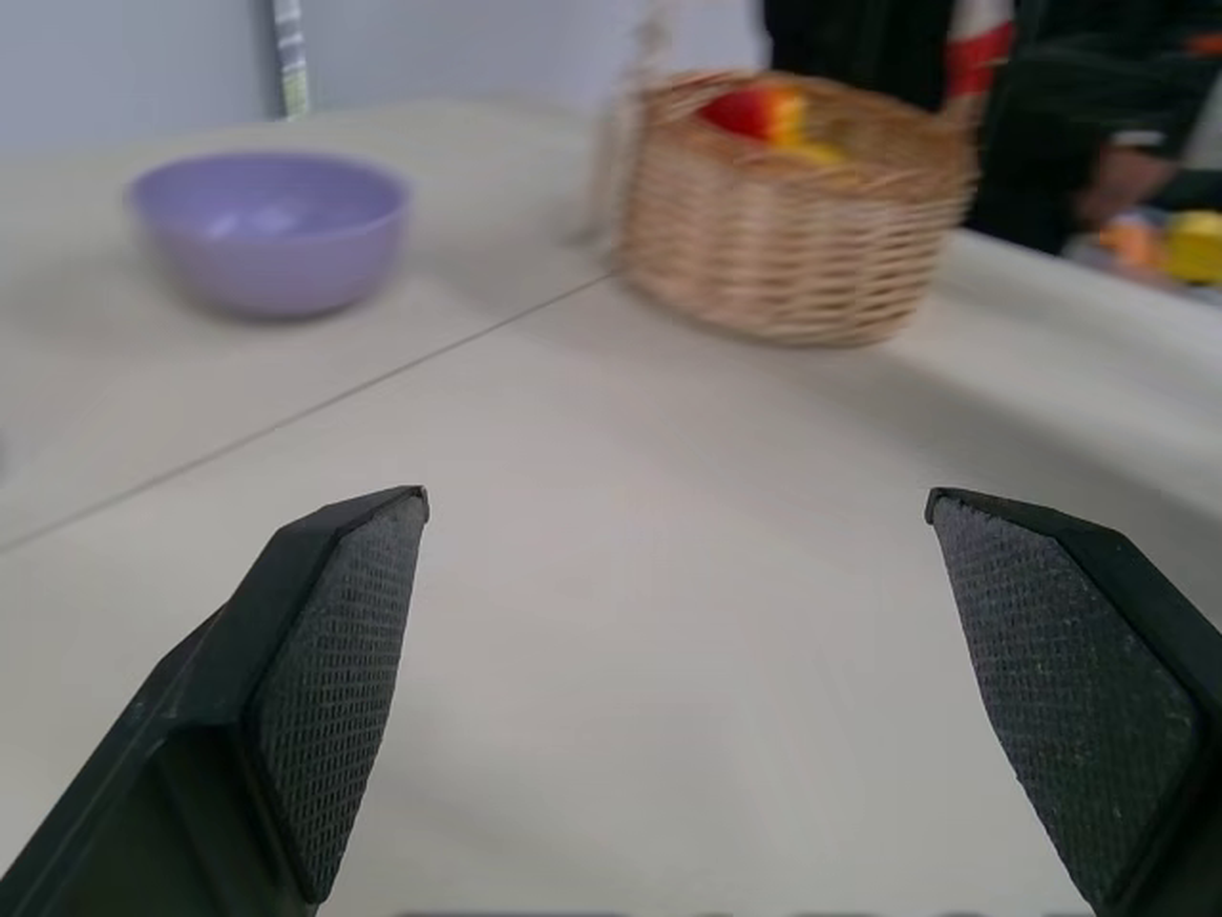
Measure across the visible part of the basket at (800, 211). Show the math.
Actual size ≈ 17.8 cm
Opposite edges: (625, 185), (948, 233)
Size in the image = √((948 - 625)² + (233 - 185)²) = 327 px
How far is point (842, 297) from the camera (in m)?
0.40
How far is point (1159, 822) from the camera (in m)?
0.06
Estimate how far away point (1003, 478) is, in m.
0.34
